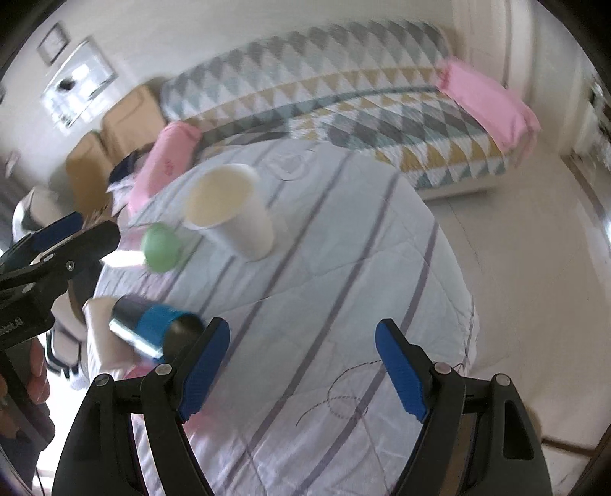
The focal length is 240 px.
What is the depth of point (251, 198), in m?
0.18
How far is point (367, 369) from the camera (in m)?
0.17
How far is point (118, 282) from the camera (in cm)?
30.2
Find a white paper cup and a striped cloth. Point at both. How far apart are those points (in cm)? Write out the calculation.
White paper cup: at (240, 210), depth ≈ 17.2 cm
Striped cloth: at (302, 412), depth ≈ 16.7 cm
Offset across the image ≈ 17.1 cm
Depth offset = 17.2 - 16.7 = 0.5 cm
Straight-line distance = sqrt(offset across the image^2 + depth offset^2) = sqrt(17.1^2 + 0.5^2) = 17.1 cm
